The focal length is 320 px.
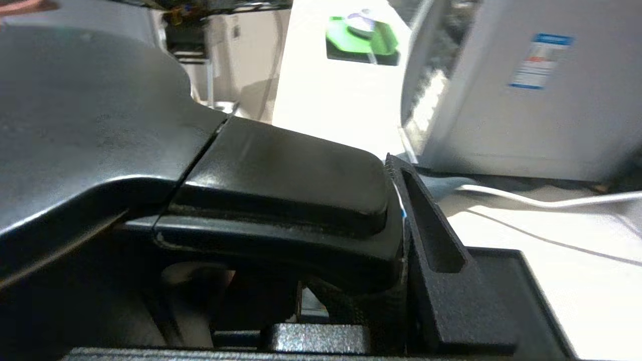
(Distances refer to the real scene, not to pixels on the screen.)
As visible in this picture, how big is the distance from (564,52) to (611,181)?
11.21 inches

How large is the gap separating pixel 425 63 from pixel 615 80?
0.231 meters

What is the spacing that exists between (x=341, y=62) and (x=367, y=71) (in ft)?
0.238

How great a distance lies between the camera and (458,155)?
48.0cm

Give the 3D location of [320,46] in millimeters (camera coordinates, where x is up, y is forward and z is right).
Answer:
(364, 868, -9)

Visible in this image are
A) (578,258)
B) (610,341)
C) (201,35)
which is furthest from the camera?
(201,35)

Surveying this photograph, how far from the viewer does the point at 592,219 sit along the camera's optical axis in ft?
1.678

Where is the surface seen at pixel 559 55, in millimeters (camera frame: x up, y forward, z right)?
(149, 378, 278)

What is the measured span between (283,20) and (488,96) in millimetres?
1164

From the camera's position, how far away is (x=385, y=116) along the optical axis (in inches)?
26.11

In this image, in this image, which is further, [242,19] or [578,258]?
[242,19]

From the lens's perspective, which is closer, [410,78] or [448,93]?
[448,93]

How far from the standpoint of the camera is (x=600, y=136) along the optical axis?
0.461 meters

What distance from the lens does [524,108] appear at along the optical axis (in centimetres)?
42.6

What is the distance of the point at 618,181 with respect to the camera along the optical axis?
0.521 m

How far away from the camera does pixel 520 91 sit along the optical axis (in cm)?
40.8

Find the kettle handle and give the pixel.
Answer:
[281, 200]

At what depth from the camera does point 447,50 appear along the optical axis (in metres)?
0.412
